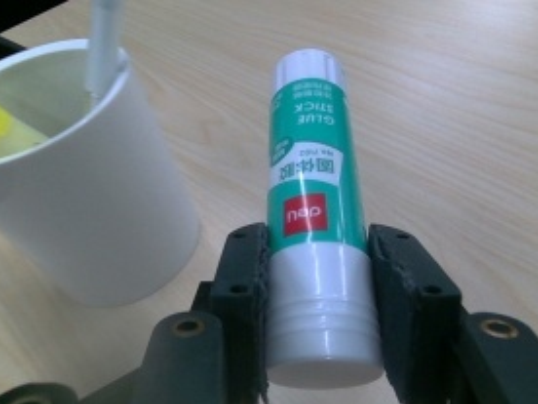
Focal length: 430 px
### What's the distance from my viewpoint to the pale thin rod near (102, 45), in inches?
Roughly 6.1 in

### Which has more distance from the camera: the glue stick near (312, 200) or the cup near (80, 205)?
The cup

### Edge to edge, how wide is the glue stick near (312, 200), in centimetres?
Roughly 2.3 cm

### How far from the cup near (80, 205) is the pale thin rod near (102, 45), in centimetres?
Roughly 5.9 cm

